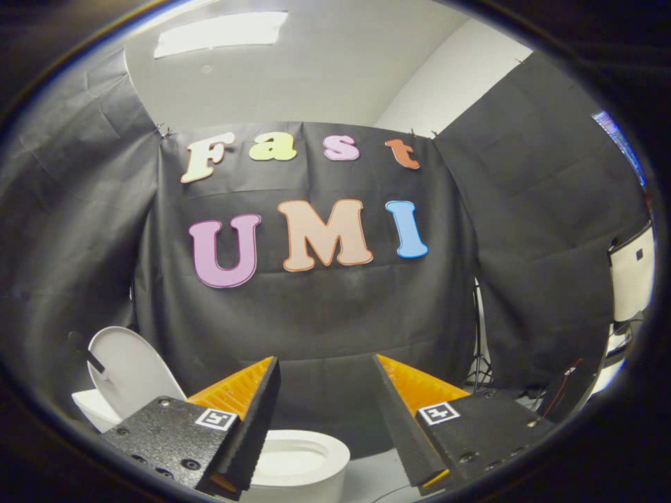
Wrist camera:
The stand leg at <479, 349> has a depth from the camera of 76.8 cm.
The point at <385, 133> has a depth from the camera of 113.1 cm.
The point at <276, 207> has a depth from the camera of 83.1 cm.
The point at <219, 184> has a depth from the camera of 83.5 cm.
